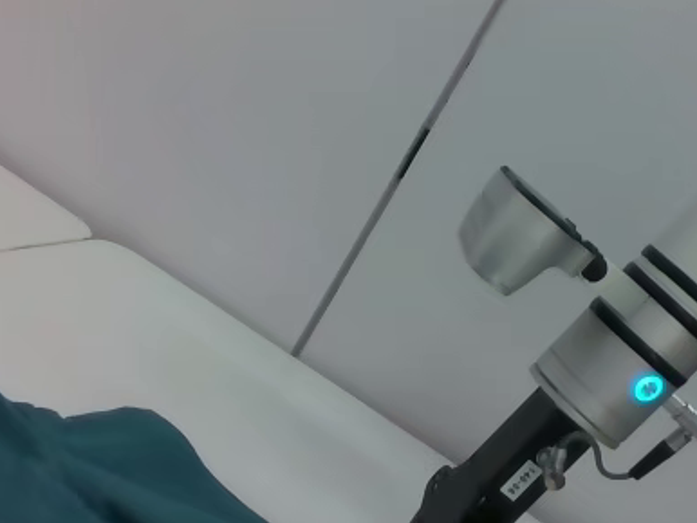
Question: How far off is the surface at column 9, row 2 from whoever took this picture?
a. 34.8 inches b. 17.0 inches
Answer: a

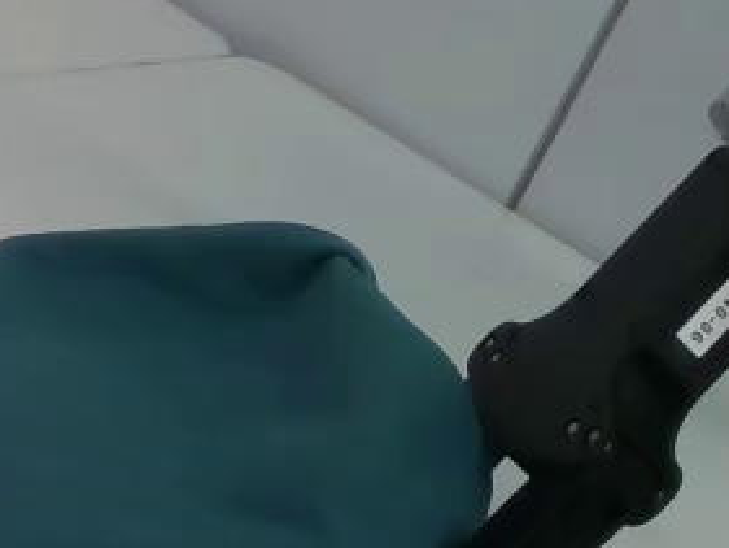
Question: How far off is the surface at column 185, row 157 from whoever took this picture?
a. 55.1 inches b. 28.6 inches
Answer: b

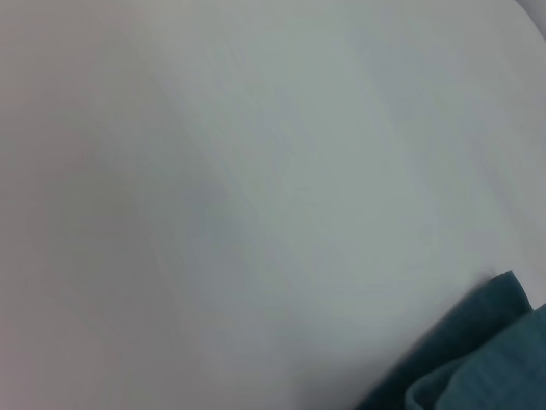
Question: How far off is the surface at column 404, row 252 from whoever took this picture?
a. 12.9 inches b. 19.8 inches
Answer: a

